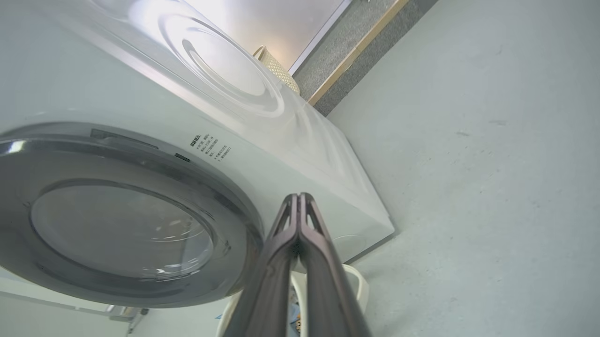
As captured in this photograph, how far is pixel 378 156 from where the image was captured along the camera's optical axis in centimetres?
68.9

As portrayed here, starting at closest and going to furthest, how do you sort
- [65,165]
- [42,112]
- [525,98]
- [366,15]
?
[42,112], [65,165], [525,98], [366,15]

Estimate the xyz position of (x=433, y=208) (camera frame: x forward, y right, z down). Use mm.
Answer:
(496, 295, 90)

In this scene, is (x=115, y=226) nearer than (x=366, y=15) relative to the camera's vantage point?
Yes

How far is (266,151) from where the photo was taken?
328mm

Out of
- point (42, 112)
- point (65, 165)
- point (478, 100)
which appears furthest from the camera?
point (478, 100)

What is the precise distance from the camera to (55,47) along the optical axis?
0.21 meters

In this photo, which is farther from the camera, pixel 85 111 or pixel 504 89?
pixel 504 89

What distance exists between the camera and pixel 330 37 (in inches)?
41.47

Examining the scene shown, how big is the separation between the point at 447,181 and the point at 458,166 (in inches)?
1.65

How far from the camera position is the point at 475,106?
20.93 inches

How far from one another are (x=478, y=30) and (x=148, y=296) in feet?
3.60

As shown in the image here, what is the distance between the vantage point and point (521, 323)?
1.029 ft

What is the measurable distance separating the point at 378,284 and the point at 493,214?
268 millimetres

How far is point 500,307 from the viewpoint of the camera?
0.34 meters

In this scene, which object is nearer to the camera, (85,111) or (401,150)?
(85,111)

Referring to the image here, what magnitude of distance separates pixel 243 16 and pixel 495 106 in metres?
0.99

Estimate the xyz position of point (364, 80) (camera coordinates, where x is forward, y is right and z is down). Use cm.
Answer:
(93.5, 27.2, -35.7)

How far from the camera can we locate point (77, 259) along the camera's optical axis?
1.438 ft

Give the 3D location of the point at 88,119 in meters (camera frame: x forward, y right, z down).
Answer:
(0.258, -0.244, -0.056)

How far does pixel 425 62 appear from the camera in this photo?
723 mm

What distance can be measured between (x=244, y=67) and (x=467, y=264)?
0.59 m

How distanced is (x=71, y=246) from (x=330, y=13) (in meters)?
1.21
